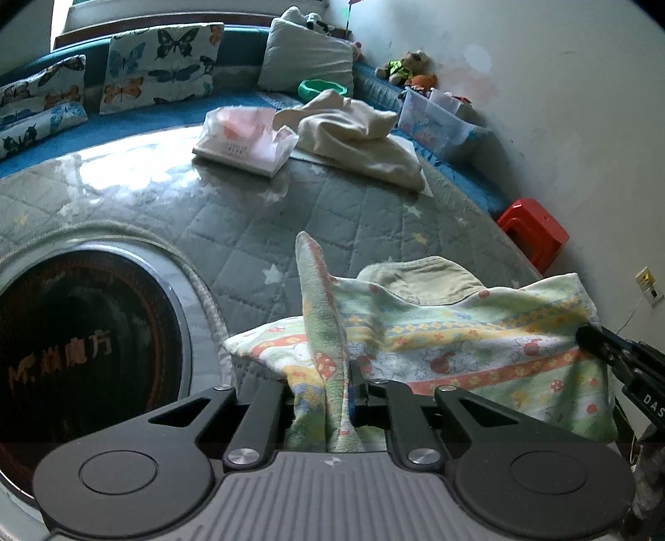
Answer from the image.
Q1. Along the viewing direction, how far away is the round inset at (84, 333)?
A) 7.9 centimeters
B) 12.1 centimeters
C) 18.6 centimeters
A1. C

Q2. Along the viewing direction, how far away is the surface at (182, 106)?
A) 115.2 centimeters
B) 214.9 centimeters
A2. A

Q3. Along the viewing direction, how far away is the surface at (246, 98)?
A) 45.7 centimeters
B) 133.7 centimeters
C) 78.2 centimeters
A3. B

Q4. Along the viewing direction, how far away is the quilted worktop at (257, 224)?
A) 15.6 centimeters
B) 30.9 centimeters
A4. B

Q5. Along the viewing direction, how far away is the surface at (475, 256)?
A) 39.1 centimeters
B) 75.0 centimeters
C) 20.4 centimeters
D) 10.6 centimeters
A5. A

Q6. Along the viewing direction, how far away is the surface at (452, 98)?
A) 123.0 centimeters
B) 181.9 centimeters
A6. A

